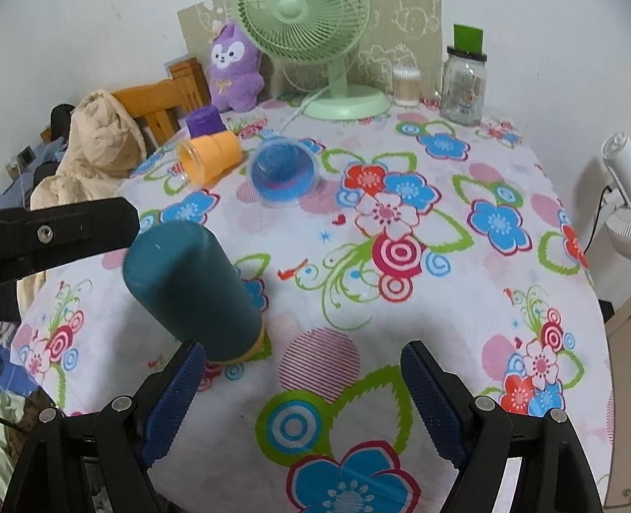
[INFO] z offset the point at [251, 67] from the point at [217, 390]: 0.31 metres
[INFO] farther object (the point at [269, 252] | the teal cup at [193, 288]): the point at [269, 252]
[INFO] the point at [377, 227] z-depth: 0.28 metres
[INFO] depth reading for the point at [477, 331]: 0.20 metres
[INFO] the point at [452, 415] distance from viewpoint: 0.07 metres
